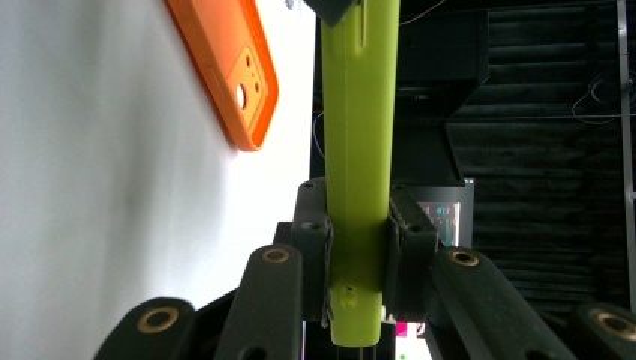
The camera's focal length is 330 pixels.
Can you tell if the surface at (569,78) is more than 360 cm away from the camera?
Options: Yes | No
No
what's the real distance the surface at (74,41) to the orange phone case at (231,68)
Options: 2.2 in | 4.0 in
4.0 in
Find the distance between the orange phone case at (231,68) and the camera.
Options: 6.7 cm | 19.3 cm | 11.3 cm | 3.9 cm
19.3 cm
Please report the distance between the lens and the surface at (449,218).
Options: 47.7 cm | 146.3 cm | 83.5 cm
146.3 cm
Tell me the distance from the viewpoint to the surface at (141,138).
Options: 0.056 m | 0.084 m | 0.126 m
0.126 m
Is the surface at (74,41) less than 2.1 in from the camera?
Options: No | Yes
No
